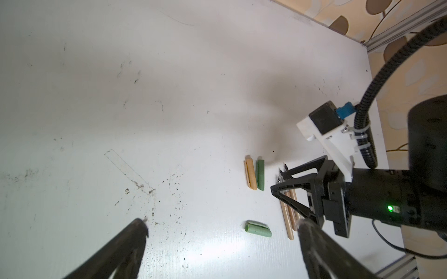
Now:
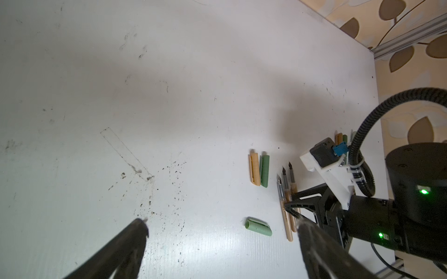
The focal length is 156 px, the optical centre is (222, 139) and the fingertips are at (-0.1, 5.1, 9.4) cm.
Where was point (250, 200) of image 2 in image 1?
[248, 204]
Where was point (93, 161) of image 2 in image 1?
[99, 181]
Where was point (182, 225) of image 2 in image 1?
[184, 233]
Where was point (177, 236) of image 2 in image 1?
[180, 243]
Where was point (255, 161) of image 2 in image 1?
[250, 167]
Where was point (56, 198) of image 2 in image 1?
[69, 216]
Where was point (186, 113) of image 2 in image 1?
[181, 128]
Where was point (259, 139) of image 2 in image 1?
[253, 144]
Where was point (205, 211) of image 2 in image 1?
[205, 217]
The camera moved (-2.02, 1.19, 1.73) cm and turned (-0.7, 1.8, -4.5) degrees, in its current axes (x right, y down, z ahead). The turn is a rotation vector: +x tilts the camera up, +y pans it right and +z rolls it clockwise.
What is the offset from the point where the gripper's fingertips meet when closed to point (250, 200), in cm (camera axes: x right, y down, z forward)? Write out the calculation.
In image 1: (248, 204)
Lens distortion: small
Corrected for the turn = (248, 204) rotated by (0.7, -1.8, 4.5) degrees = (238, 203)
Parallax in x = 238 - 250 = -12 px
Pixels from centre = 238 - 222 = 16 px
Depth = (focal length * move right - pixels from centre * move ahead) / parallax = (156 * (-2.02) - 16 * 1.73) / (-12) = (-315.12 - 27.68) / (-12) = -342.8 / (-12) = 28.6 cm
Right of the camera: about 5.1 cm
Down from the camera: about 10.5 cm
From the fingertips = (right, down, depth) - fingertips = (5.1, 10.5, 28.6) - (-0.1, 5.1, 9.4) = (5.2, 5.4, 19.2) cm
Between the fingers? no
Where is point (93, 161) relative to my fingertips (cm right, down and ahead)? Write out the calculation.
In image 1: (99, 181)
Lens distortion: small
Corrected for the turn = (99, 181) rotated by (0.7, -1.8, 4.5) degrees = (88, 170)
Parallax in y = 170 - 161 = 9 px, too small to triangulate
Depth: about 19.5 cm
Right of the camera = (x - centre x) * depth / focal length = (93 - 222) * 19.5 / 156 = -16.1 cm
Down from the camera = (y - centre y) * depth / focal length = (161 - 139) * 19.5 / 156 = 2.8 cm
From the fingertips = (right, down, depth) - fingertips = (-16.1, 2.8, 19.5) - (-0.1, 5.1, 9.4) = (-16.0, -2.3, 10.1) cm
Between the fingers? no
